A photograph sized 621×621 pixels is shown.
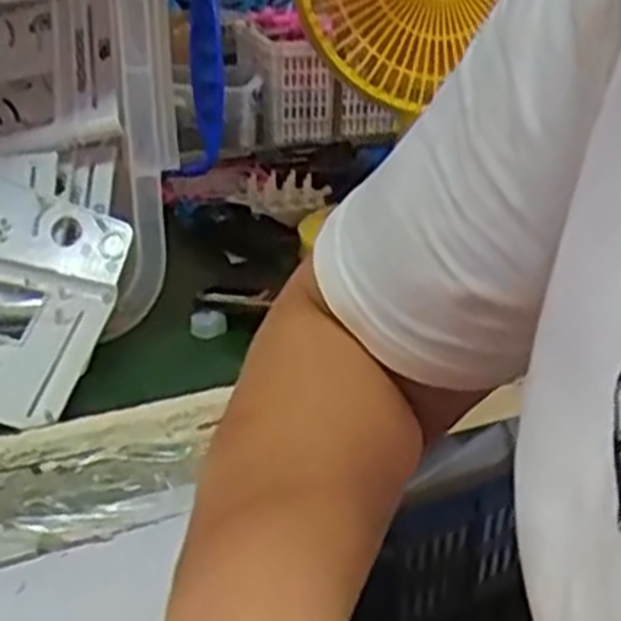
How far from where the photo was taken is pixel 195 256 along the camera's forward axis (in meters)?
0.81

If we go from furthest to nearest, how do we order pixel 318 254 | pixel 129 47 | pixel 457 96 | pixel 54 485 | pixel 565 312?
1. pixel 129 47
2. pixel 54 485
3. pixel 318 254
4. pixel 457 96
5. pixel 565 312

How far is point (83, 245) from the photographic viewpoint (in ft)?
2.18

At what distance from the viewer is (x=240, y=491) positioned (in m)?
0.30

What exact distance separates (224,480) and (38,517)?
0.21 metres

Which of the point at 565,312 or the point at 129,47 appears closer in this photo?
the point at 565,312

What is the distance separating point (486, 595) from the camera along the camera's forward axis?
107.6cm

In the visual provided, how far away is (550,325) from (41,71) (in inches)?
20.46

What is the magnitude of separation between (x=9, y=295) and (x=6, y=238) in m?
0.04

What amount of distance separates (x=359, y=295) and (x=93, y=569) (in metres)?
0.21

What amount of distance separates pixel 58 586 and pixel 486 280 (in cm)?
26.0

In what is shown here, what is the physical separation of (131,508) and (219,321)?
22.2cm

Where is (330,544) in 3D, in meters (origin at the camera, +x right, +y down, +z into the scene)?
(0.006, 0.072, 0.286)

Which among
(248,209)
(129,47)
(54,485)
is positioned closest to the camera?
(54,485)

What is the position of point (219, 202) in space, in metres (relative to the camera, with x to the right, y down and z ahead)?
(-0.088, -0.104, 0.919)

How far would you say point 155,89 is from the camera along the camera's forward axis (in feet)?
2.04

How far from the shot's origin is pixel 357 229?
374mm

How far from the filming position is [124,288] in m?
0.65

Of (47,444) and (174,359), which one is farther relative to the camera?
(174,359)

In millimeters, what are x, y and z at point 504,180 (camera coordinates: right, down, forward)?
(63, -42, 309)

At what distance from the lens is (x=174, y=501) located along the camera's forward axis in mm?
500

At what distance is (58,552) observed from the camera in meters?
0.46

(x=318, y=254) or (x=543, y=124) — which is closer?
(x=543, y=124)
